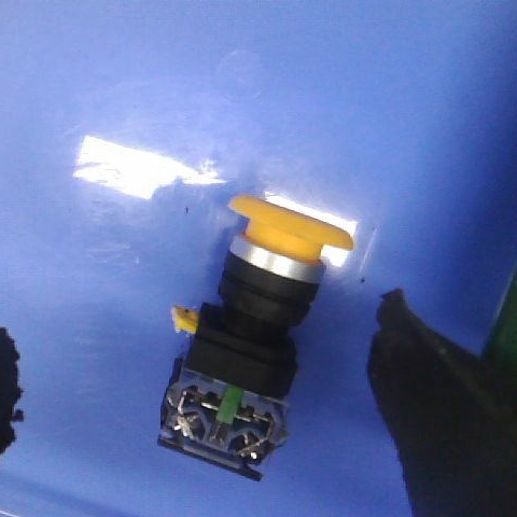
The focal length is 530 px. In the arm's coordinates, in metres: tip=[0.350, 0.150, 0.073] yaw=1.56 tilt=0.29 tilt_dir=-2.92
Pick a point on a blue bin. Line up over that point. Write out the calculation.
Blue bin: pixel (42, 260)
Where the gripper would land: (198, 332)
Offset right in the picture ≈ -0.056 m
Offset up in the picture ≈ 0.017 m
Picture right, in the arm's axes = (cos(yaw), sin(yaw)) = (cos(1.56), sin(1.56)) = (0.011, 1.000)
Picture up, in the arm's axes = (-sin(yaw), cos(yaw)) = (-1.000, 0.011)
Move = offset right * picture right + offset up * picture up = -0.056 * (0.011, 1.000) + 0.017 * (-1.000, 0.011) = (-0.018, -0.056) m
Goal = tip + move = (0.350, 0.150) + (-0.018, -0.056) = (0.332, 0.094) m
Length of the move = sqrt((-0.018)^2 + (-0.056)^2) = 0.059 m
Lined up before moving (within 0.02 m)? 0.059 >= 0.02, so no
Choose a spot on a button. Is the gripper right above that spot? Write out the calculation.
Button: pixel (252, 333)
Where the gripper would land: (198, 332)
Offset right in the picture ≈ 0.017 m
Offset up in the picture ≈ 0.000 m
Picture right, in the arm's axes = (cos(yaw), sin(yaw)) = (cos(1.56), sin(1.56)) = (0.011, 1.000)
Picture up, in the arm's axes = (-sin(yaw), cos(yaw)) = (-1.000, 0.011)
Move = offset right * picture right + offset up * picture up = 0.017 * (0.011, 1.000) + 0.000 * (-1.000, 0.011) = (0.000, 0.017) m
Goal = tip + move = (0.350, 0.150) + (0.000, 0.017) = (0.350, 0.167) m
Length of the move = sqrt(0.000^2 + 0.017^2) = 0.017 m
Lined up (within 0.02 m)? 0.017 < 0.02, so yes
